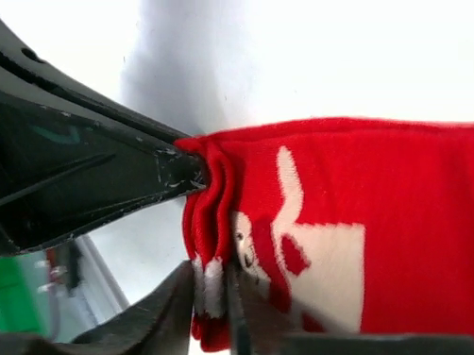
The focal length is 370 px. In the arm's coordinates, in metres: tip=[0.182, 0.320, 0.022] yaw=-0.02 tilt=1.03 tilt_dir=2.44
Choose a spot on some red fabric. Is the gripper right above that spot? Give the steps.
Red fabric: at (397, 228)
Spot straight below the gripper: (217, 268)
Offset right in the image ≈ 0.070 m
Offset up in the image ≈ 0.034 m
Image right, in the arm's axes = (cos(yaw), sin(yaw)) = (cos(-0.02), sin(-0.02)) = (1.000, -0.020)
Image up, in the arm's axes = (-sin(yaw), cos(yaw)) = (0.020, 1.000)
Move = offset right * image right + offset up * image up = 0.070 * (1.000, -0.020) + 0.034 * (0.020, 1.000) = (0.071, 0.033) m
New position = tip + move = (0.182, 0.320) + (0.071, 0.033) = (0.253, 0.353) m
Length of the move = sqrt(0.071^2 + 0.033^2) = 0.078 m
Lined up (within 0.02 m)? 0.078 >= 0.02, so no
